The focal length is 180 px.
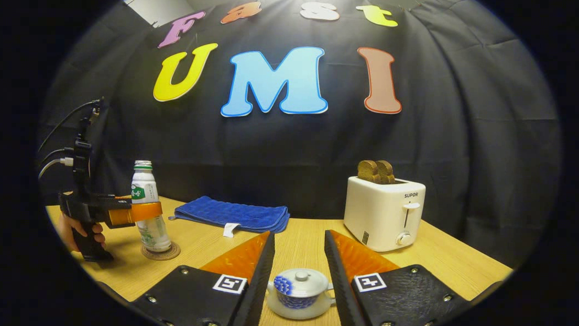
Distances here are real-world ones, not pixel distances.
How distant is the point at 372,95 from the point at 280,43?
0.419m

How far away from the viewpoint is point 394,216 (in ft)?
0.878

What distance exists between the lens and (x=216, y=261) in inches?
3.48

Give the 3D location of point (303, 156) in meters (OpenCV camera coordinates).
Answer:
(0.042, -0.024, 0.528)

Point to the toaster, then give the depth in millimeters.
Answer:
(384, 211), 277 millimeters

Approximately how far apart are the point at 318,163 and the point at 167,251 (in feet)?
1.579

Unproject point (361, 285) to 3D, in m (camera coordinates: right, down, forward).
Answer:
(0.032, 0.065, 0.057)

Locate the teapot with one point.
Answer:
(300, 293)

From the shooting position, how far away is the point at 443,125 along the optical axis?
40.7cm

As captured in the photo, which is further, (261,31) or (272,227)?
(261,31)

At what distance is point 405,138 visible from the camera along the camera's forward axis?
0.488 metres

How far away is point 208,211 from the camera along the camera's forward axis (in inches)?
18.97

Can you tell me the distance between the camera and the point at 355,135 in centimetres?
51.0

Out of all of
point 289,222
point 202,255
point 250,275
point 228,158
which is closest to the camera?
point 250,275

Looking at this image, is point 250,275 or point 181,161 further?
point 181,161

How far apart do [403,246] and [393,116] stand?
0.450 metres

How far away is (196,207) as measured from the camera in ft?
1.608

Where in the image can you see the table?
[436,264]

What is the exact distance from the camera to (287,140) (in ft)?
1.735

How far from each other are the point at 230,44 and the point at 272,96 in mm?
381
